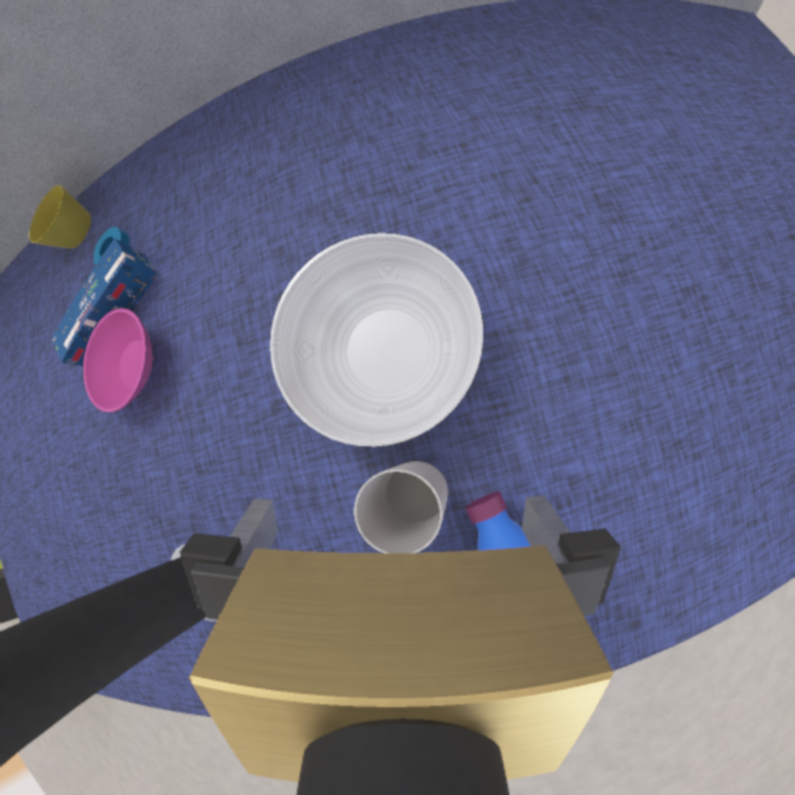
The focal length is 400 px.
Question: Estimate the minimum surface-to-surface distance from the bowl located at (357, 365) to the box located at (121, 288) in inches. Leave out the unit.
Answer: 9

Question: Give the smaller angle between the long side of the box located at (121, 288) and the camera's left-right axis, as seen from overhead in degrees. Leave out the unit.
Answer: 45

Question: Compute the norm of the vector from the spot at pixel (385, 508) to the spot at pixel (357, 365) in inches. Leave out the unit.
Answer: 5

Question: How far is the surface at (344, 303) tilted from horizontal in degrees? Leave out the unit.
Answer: 42

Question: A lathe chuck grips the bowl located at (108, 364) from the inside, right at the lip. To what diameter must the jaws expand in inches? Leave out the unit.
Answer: 4

